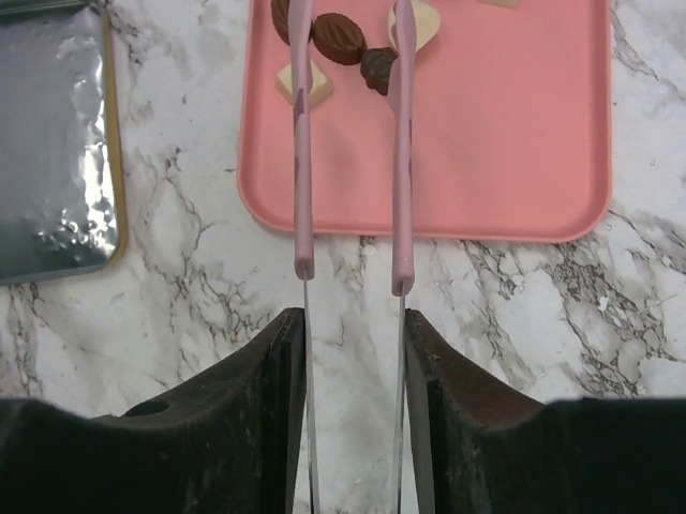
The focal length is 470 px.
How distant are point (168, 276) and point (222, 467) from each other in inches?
9.56

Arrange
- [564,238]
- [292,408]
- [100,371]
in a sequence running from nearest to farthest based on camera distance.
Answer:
1. [292,408]
2. [564,238]
3. [100,371]

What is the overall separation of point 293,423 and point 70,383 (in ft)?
0.76

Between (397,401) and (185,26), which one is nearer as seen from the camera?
(397,401)

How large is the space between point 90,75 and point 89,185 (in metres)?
0.07

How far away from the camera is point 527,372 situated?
269mm

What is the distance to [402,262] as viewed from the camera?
14.6 centimetres

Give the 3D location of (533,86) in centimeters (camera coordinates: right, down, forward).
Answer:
(11.9, -10.6, 28.2)

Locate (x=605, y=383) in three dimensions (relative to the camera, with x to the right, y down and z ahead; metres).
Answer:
(0.155, 0.075, 0.264)

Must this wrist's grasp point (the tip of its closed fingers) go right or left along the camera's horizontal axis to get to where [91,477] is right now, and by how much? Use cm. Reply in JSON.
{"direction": "left", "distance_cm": 2.6}

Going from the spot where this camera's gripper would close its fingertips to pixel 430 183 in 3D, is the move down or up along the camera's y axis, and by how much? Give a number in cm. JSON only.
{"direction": "up", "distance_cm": 6.4}

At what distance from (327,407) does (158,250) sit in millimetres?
141

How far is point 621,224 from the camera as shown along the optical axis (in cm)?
27.3

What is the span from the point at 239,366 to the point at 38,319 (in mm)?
258

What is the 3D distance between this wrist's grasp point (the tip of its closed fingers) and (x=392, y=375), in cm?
13.8

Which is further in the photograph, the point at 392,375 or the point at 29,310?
the point at 29,310

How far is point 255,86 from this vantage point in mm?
294

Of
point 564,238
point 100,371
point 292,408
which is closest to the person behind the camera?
point 292,408

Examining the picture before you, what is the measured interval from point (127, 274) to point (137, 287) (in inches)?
0.42

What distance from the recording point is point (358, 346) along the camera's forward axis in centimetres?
27.8

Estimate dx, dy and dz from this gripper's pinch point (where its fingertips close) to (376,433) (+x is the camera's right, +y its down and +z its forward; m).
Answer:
(0.016, 0.084, 0.123)

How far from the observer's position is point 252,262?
11.33 inches

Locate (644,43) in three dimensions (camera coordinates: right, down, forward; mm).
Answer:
(192, -136, 282)

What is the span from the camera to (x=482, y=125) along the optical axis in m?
0.28

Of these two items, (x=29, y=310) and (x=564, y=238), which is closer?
(x=564, y=238)

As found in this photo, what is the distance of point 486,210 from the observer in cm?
27.7

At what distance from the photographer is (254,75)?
294mm
